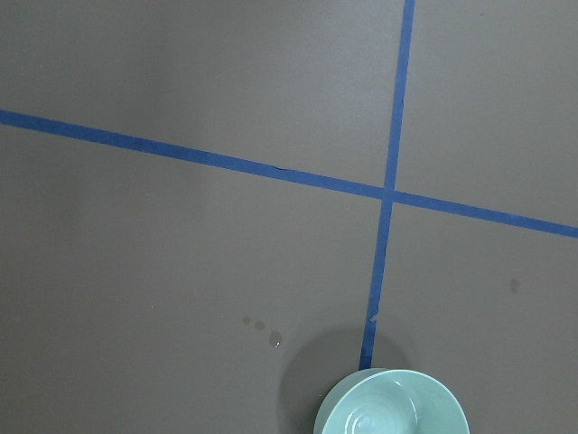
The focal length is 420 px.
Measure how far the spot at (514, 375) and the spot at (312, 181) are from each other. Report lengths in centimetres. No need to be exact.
~25 cm.
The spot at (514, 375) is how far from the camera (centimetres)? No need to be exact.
~38 cm.
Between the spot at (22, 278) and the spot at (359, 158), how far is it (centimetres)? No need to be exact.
~27 cm.
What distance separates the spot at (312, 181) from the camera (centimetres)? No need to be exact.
~34 cm.
